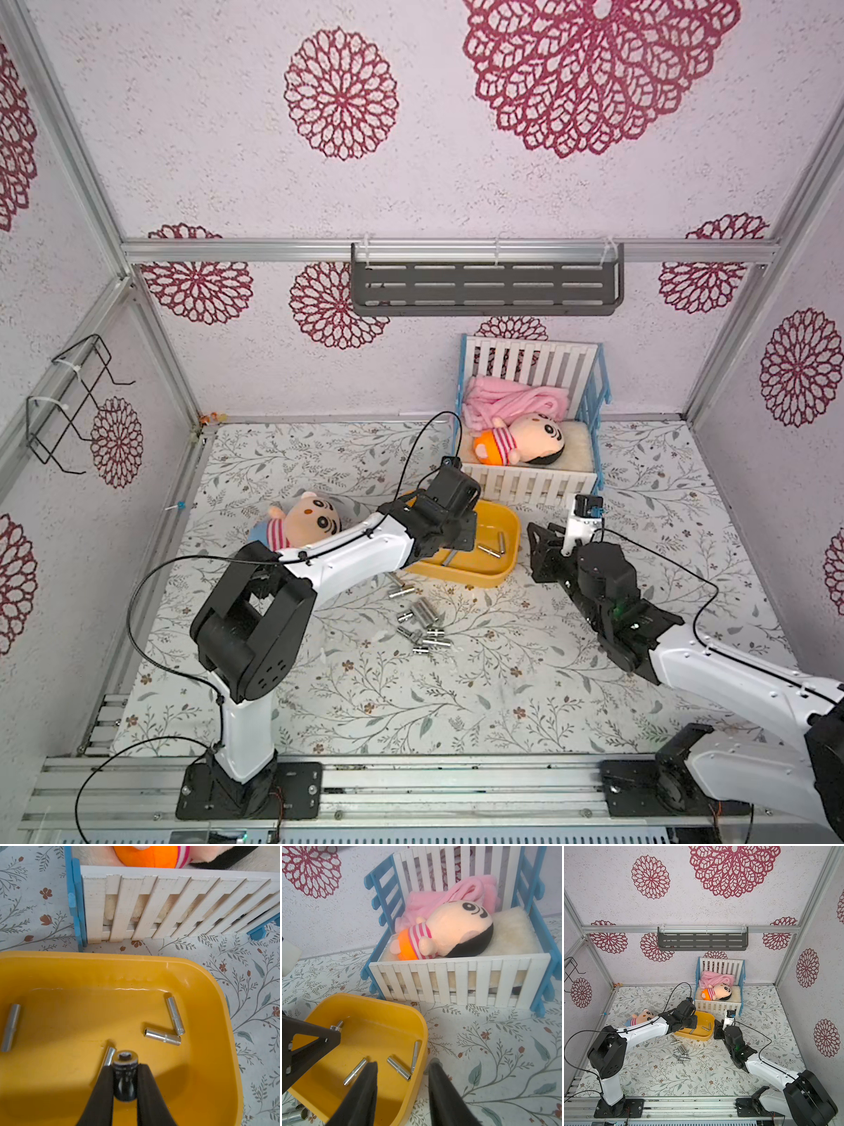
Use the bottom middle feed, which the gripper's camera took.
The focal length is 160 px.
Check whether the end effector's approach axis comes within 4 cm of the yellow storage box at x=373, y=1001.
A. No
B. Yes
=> A
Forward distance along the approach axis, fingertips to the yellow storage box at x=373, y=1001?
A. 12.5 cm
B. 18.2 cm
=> B
